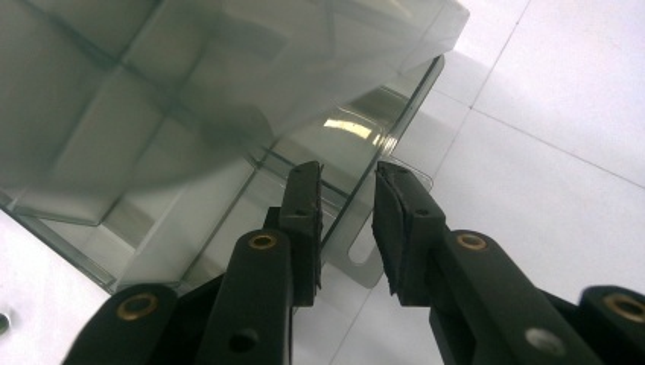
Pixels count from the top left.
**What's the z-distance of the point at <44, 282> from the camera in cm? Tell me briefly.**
In this image, the depth of the point at <44, 282> is roughly 14.6 cm.

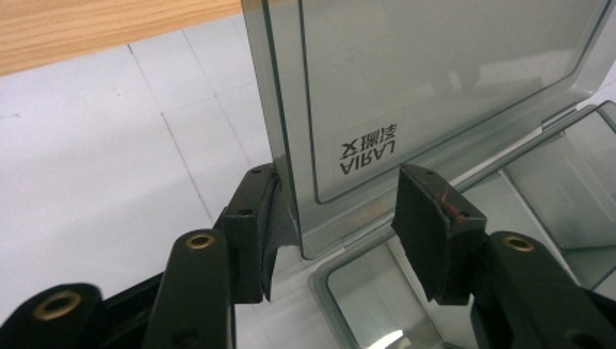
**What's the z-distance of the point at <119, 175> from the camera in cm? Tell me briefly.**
In this image, the depth of the point at <119, 175> is roughly 15.4 cm.

